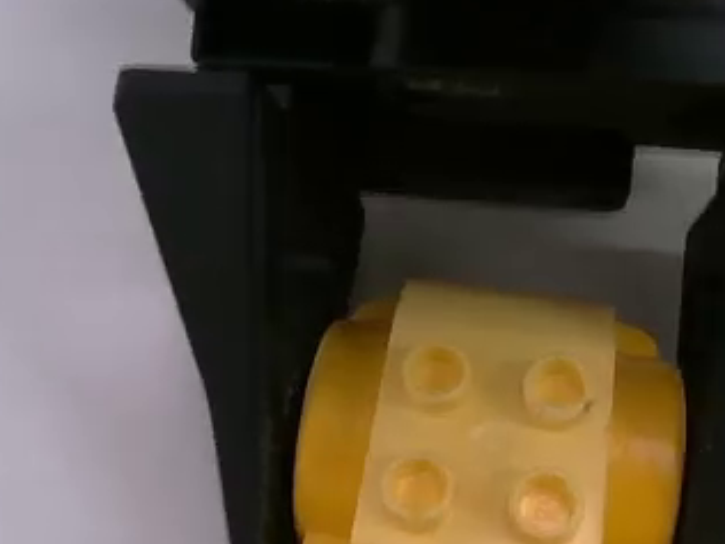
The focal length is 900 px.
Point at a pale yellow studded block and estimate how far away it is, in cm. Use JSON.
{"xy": [485, 457], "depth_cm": 11.7}
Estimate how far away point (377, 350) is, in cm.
12.8
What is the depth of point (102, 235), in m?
0.181
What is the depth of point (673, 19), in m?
0.103
